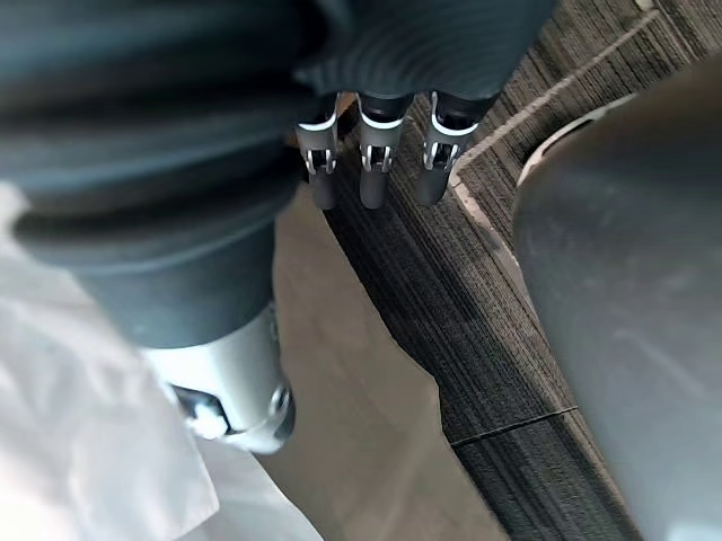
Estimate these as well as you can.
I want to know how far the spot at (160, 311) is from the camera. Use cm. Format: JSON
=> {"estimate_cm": 6.4}
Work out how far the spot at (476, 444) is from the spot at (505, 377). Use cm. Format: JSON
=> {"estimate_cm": 13.6}
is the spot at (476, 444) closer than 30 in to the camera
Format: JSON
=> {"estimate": true}
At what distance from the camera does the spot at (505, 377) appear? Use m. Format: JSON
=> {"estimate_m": 0.554}
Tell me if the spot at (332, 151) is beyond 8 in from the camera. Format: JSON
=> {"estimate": false}
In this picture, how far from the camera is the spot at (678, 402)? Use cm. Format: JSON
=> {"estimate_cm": 7.8}
